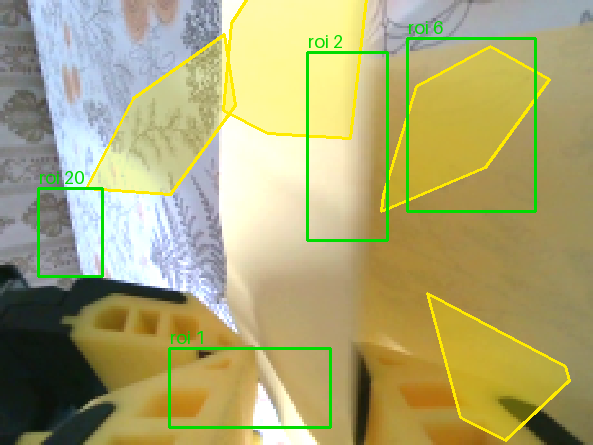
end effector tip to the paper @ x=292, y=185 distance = 2 inches
